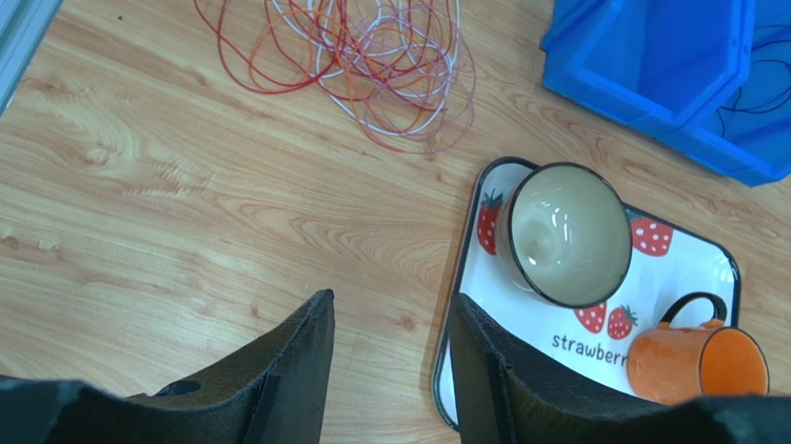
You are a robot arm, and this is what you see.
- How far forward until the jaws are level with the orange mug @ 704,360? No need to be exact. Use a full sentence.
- The axial distance from the jaws to the orange mug @ 704,360 is 11 cm.
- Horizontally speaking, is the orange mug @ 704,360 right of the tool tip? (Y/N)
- Y
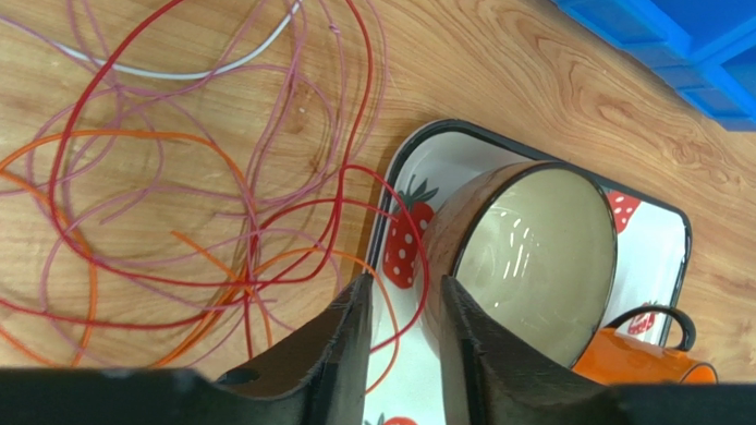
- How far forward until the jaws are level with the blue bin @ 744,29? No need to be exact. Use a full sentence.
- The axial distance from the jaws to the blue bin @ 744,29 is 20 cm.
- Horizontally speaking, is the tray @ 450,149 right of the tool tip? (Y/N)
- Y
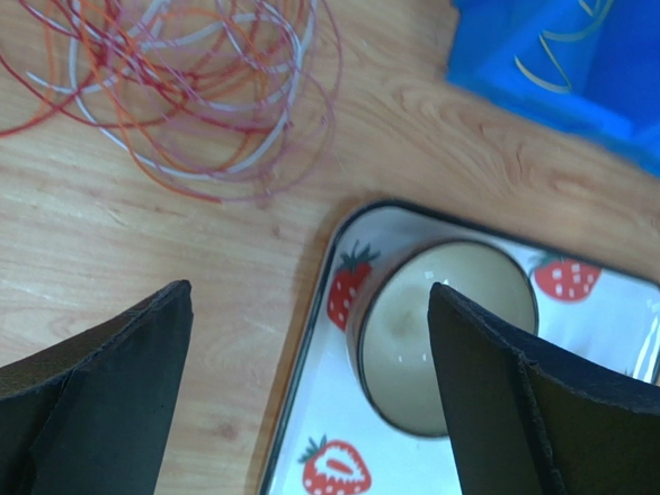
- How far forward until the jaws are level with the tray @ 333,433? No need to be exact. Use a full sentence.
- The axial distance from the jaws to the tray @ 333,433 is 3 cm.
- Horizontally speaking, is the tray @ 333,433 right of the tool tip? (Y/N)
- Y
